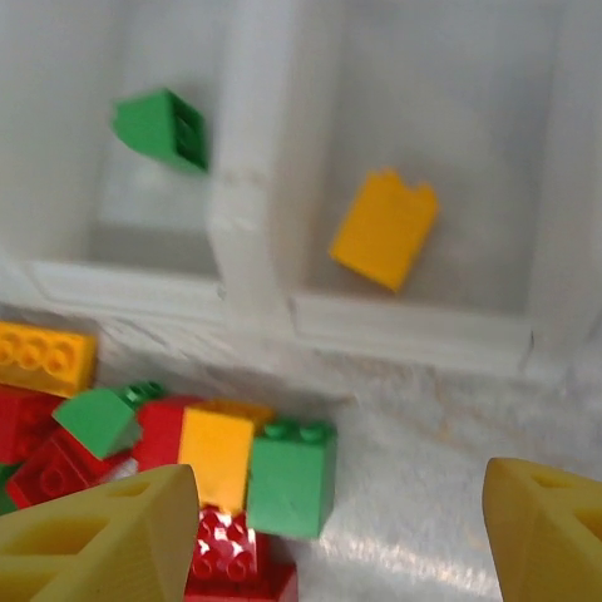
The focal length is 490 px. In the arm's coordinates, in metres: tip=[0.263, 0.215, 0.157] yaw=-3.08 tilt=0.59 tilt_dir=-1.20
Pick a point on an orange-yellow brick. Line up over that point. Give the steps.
Orange-yellow brick: at (25, 356)
Spot straight below the gripper: (398, 410)
Offset right in the picture ≈ -0.190 m
Offset up in the picture ≈ 0.029 m
Picture right, in the arm's axes = (cos(yaw), sin(yaw)) = (cos(-3.08), sin(-3.08)) = (-0.998, -0.062)
Picture up, in the arm's axes = (-sin(yaw), cos(yaw)) = (0.062, -0.998)
Move = offset right · picture right + offset up · picture up = -0.190 · (-0.998, -0.062) + 0.029 · (0.062, -0.998) = (0.191, -0.017) m
New position = tip + move = (0.263, 0.215) + (0.191, -0.017) = (0.454, 0.198) m
Distance to move = √(0.191² + (-0.017)²) = 0.192 m
Lined up to begin with (within 0.02 m)? 0.192 ≥ 0.02, so no
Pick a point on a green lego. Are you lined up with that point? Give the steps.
Green lego: at (292, 457)
Spot straight below the gripper: (398, 410)
Offset right in the picture ≈ -0.041 m
Offset up in the picture ≈ -0.016 m
Picture right, in the arm's axes = (cos(yaw), sin(yaw)) = (cos(-3.08), sin(-3.08)) = (-0.998, -0.062)
Picture up, in the arm's axes = (-sin(yaw), cos(yaw)) = (0.062, -0.998)
Move = offset right · picture right + offset up · picture up = -0.041 · (-0.998, -0.062) + (-0.016) · (0.062, -0.998) = (0.040, 0.019) m
New position = tip + move = (0.263, 0.215) + (0.040, 0.019) = (0.303, 0.234) m
Distance to move = √(0.040² + 0.019²) = 0.044 m
Lined up (within 0.02 m)? 0.044 ≥ 0.02, so no
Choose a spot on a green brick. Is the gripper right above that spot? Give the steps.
Green brick: at (98, 417)
Spot straight below the gripper: (398, 410)
Offset right in the picture ≈ -0.132 m
Offset up in the picture ≈ 0.000 m
Picture right, in the arm's axes = (cos(yaw), sin(yaw)) = (cos(-3.08), sin(-3.08)) = (-0.998, -0.062)
Picture up, in the arm's axes = (-sin(yaw), cos(yaw)) = (0.062, -0.998)
Move = offset right · picture right + offset up · picture up = -0.132 · (-0.998, -0.062) + 0.000 · (0.062, -0.998) = (0.132, 0.008) m
New position = tip + move = (0.263, 0.215) + (0.132, 0.008) = (0.395, 0.223) m
Distance to move = √(0.132² + 0.008²) = 0.132 m
Lined up (within 0.02 m)? 0.132 ≥ 0.02, so no
